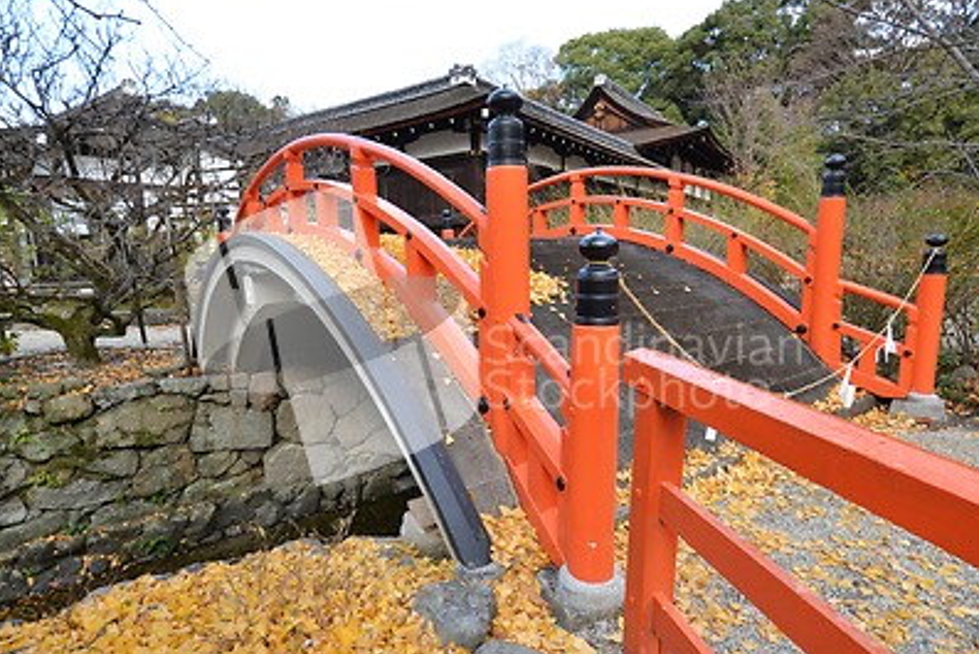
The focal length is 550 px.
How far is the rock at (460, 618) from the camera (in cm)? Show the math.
Edge pixels: (413, 607), (496, 607)
True span ≈ 33.6 cm
Span in pixels = 496 - 413 = 83 px
Distance from the camera = focal length * true span / span in pixels = 550 * 33.6 / 83 = 222.7 cm
